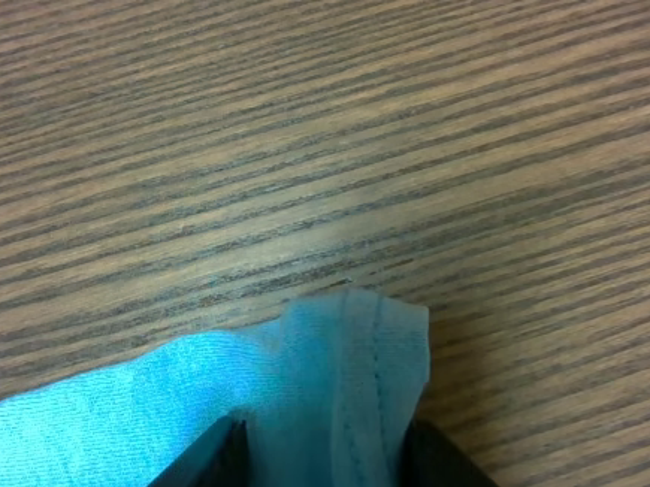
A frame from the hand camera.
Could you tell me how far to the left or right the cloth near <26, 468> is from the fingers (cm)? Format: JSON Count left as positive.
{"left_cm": 5.9}
